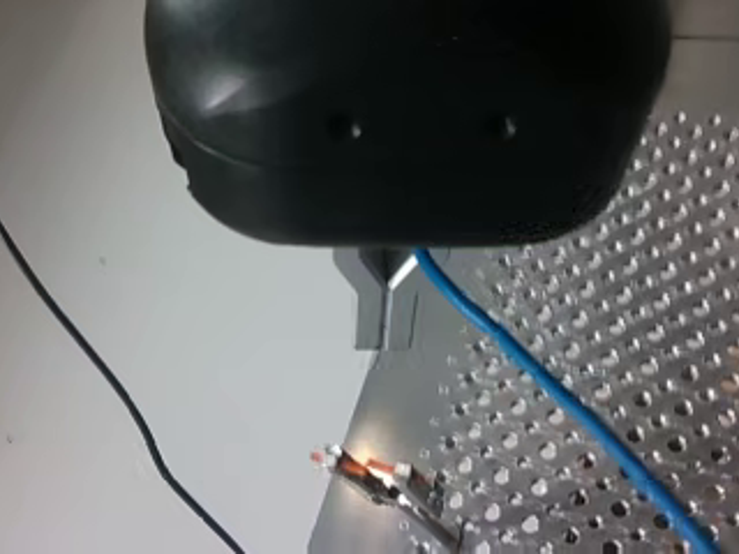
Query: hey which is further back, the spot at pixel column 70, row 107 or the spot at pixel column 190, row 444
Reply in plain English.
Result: Comparing the spot at pixel column 70, row 107 with the spot at pixel column 190, row 444, the object at greater depth is the spot at pixel column 70, row 107.
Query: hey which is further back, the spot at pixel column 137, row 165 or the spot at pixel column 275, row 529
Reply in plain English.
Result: Comparing the spot at pixel column 137, row 165 with the spot at pixel column 275, row 529, the object at greater depth is the spot at pixel column 137, row 165.
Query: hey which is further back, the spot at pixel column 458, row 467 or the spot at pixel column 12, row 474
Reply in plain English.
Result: Comparing the spot at pixel column 458, row 467 with the spot at pixel column 12, row 474, the object at greater depth is the spot at pixel column 12, row 474.
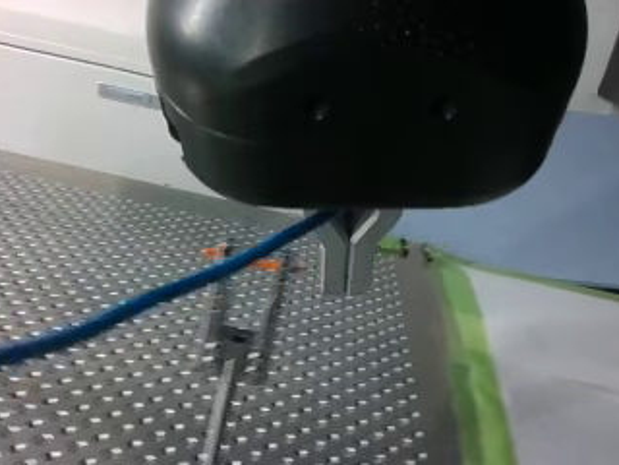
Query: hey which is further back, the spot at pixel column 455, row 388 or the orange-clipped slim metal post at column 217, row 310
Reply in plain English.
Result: Comparing the spot at pixel column 455, row 388 with the orange-clipped slim metal post at column 217, row 310, the object at greater depth is the spot at pixel column 455, row 388.
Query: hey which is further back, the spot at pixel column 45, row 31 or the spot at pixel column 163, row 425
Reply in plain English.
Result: Comparing the spot at pixel column 45, row 31 with the spot at pixel column 163, row 425, the object at greater depth is the spot at pixel column 45, row 31.
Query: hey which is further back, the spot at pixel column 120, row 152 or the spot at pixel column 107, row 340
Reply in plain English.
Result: Comparing the spot at pixel column 120, row 152 with the spot at pixel column 107, row 340, the object at greater depth is the spot at pixel column 120, row 152.
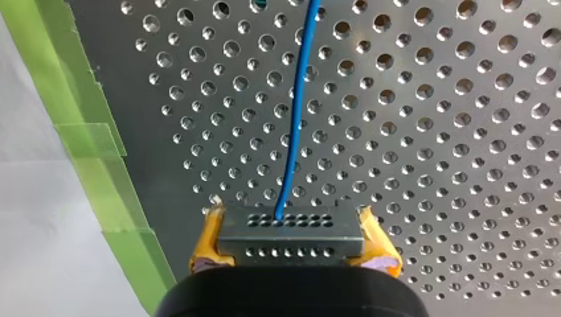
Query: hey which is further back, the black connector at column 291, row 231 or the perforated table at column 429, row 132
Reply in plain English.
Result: Comparing the black connector at column 291, row 231 with the perforated table at column 429, row 132, the object at greater depth is the perforated table.
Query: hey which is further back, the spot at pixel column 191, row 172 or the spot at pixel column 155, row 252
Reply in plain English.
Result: Comparing the spot at pixel column 191, row 172 with the spot at pixel column 155, row 252, the object at greater depth is the spot at pixel column 155, row 252.
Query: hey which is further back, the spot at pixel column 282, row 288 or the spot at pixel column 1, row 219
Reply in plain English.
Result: Comparing the spot at pixel column 282, row 288 with the spot at pixel column 1, row 219, the object at greater depth is the spot at pixel column 1, row 219.
